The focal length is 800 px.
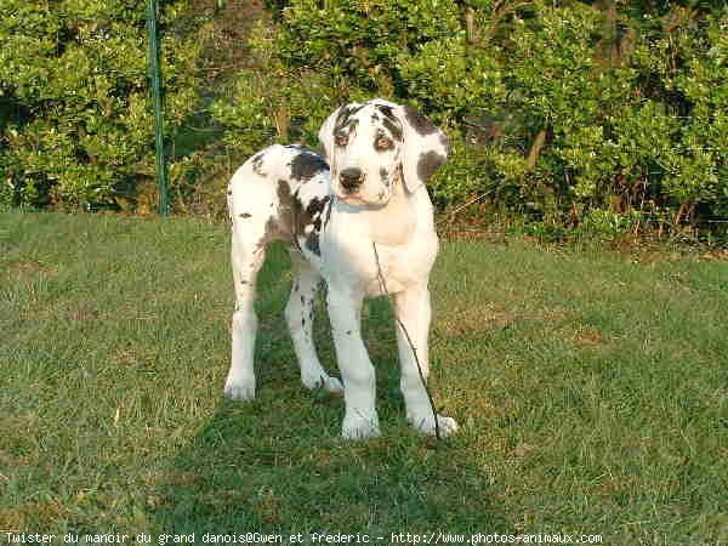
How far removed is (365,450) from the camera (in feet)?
13.2

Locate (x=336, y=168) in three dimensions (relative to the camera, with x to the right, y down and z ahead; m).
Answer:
(-0.14, -0.52, 3.98)

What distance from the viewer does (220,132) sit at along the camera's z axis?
436 inches

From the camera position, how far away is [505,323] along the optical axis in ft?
19.9

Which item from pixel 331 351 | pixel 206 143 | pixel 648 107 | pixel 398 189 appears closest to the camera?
pixel 398 189

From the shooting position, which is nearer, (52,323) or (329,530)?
(329,530)

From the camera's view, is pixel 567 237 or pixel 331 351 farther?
pixel 567 237

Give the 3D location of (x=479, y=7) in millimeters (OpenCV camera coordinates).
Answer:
(1241, -2840, 8602)

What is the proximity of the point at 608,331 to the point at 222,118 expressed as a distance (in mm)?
5249

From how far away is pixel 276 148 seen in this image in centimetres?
532

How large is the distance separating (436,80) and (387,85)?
2.38 ft

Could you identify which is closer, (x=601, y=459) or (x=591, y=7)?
(x=601, y=459)

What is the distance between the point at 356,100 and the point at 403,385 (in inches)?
194

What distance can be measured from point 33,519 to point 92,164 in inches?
281

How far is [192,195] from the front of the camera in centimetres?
1027

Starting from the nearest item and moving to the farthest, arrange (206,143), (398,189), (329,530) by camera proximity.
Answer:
(329,530)
(398,189)
(206,143)

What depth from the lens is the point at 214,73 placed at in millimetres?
10398

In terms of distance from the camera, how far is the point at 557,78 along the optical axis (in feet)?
26.8

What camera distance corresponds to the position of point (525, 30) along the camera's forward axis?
27.5ft

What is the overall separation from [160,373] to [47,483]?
144 cm

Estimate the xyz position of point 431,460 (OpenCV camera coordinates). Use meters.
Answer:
(0.33, 0.92, 3.93)

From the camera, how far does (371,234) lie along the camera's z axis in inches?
162

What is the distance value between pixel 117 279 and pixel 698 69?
5.76 meters
